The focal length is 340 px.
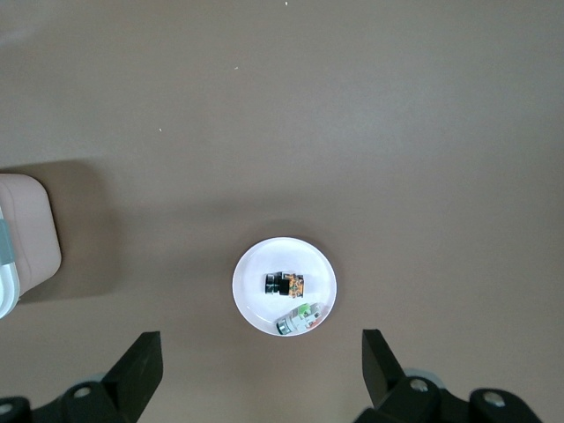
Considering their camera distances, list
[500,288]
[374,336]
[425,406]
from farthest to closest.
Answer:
[500,288] > [374,336] > [425,406]

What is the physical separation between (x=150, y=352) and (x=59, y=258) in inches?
24.02

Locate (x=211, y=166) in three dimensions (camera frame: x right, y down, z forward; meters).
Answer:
(-0.127, -0.081, 0.594)

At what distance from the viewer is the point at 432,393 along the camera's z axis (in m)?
0.100

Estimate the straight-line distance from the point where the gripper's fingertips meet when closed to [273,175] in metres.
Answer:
0.443

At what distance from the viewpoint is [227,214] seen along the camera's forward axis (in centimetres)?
60.6

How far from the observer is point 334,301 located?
0.618m

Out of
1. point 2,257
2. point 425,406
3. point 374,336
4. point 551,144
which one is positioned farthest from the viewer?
point 551,144

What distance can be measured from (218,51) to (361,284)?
1.535 feet

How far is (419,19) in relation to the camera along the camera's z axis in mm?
533

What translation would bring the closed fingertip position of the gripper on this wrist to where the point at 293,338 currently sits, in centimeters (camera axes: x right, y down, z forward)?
(2.9, 17.6, 47.2)

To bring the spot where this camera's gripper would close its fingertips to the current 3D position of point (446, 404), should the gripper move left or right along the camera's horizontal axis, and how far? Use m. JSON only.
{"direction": "right", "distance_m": 0.059}

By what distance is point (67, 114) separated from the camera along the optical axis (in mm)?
594

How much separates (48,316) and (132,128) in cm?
40.8

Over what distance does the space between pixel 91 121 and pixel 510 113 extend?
70.7 cm

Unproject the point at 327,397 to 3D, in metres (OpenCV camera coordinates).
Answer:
(0.084, 0.354, 0.651)

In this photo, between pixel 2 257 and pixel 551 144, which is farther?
pixel 551 144

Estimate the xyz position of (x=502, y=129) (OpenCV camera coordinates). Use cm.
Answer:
(35.8, -13.6, 55.2)

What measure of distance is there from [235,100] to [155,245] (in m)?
0.298

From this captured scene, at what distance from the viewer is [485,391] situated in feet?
0.330

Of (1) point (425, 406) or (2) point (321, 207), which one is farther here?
(2) point (321, 207)

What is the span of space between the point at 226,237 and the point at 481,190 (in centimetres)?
44.5

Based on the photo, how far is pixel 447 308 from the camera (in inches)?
23.92

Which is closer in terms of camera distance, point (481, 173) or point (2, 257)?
point (2, 257)

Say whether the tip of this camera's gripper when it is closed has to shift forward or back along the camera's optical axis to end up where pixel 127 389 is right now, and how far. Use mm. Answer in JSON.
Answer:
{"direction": "back", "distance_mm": 47}

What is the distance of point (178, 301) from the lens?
2.096ft

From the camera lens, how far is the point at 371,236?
1.953 ft
